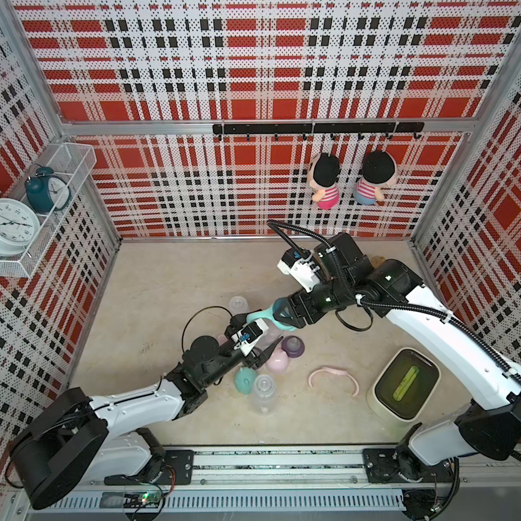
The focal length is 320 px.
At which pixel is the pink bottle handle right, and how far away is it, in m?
(334, 370), 0.849 m
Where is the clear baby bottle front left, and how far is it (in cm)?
(264, 384), 74.6 cm
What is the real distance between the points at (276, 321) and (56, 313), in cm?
66.1
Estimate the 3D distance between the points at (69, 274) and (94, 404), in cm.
63.6
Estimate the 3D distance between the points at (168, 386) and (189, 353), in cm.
7.5
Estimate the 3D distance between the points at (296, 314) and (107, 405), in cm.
35.2
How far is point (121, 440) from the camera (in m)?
0.593
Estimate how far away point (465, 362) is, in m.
0.434
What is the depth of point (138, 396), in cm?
53.1
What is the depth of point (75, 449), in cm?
42.1
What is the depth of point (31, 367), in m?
0.809
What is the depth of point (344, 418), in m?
0.829
